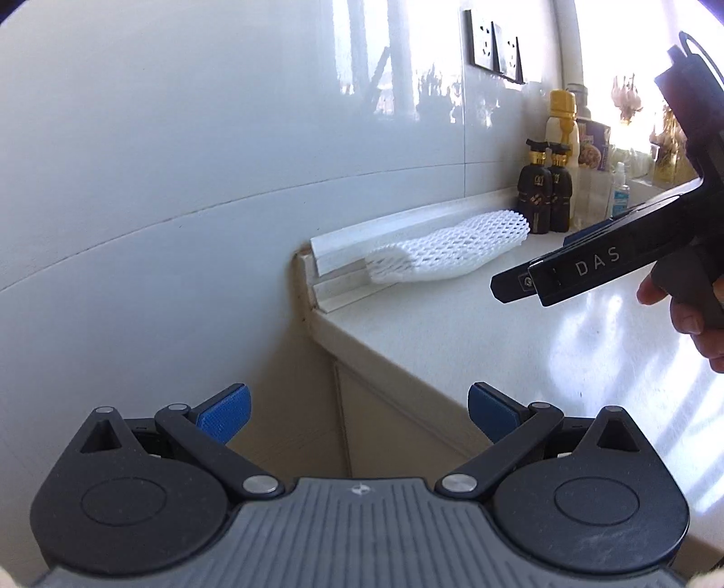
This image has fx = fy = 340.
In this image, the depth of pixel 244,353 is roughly 29.0 cm.
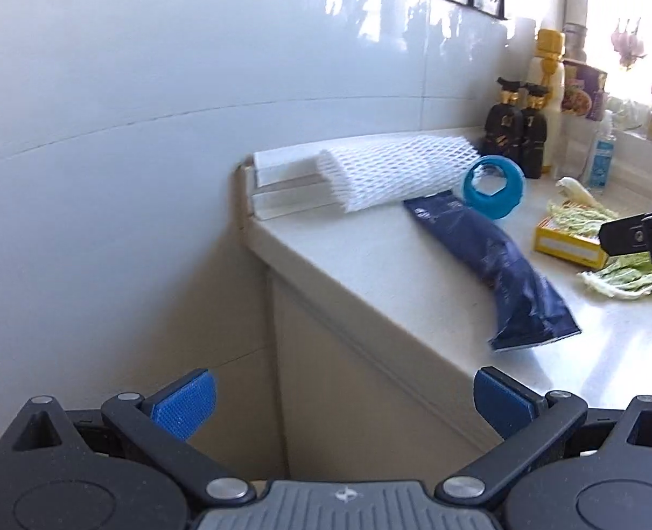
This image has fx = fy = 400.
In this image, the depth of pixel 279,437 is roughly 53.6 cm.
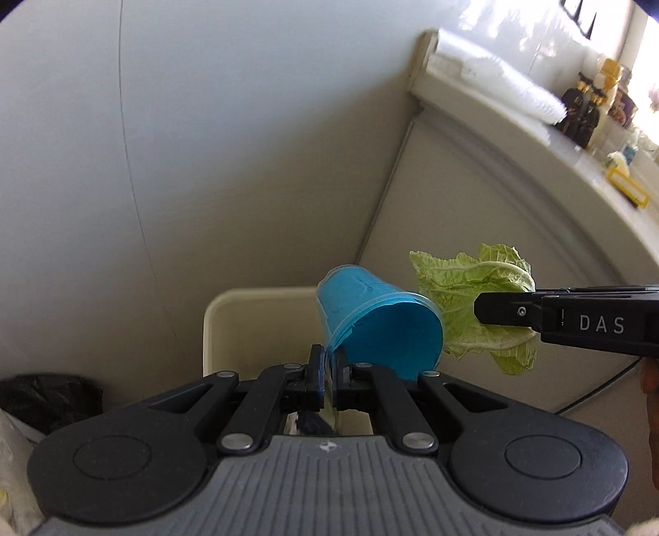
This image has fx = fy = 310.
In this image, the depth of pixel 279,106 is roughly 28.6 cm.
